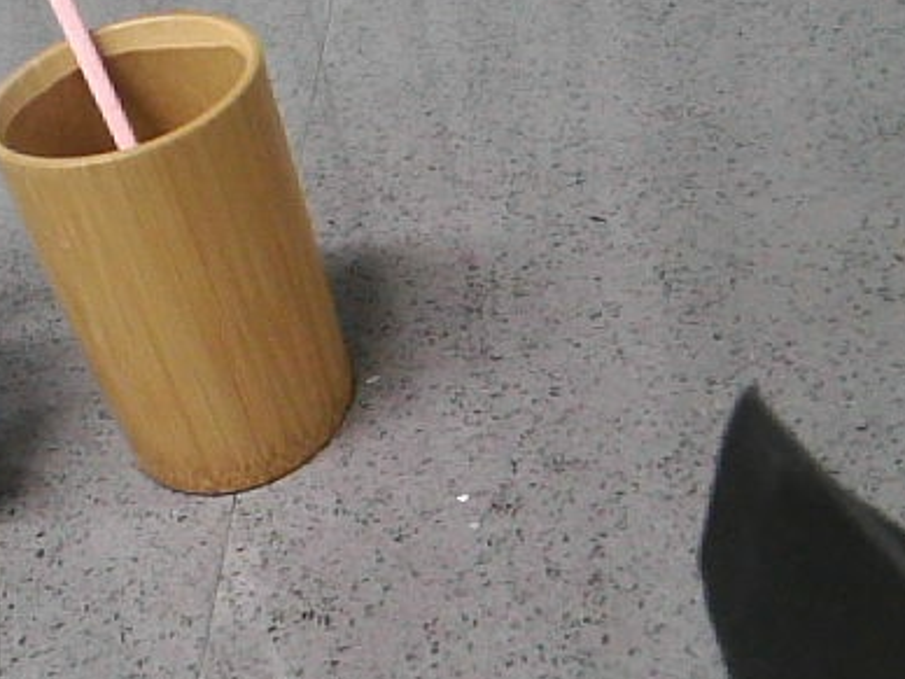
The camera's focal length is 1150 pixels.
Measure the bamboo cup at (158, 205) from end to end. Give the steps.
Actual size ~ 14.9 cm
Edges: (101, 31), (252, 485)
Size in the image = sqrt((252 - 101)**2 + (485 - 31)**2) = 478 px
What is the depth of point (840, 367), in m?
0.351
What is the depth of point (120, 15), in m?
0.683
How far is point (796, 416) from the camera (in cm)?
34.1
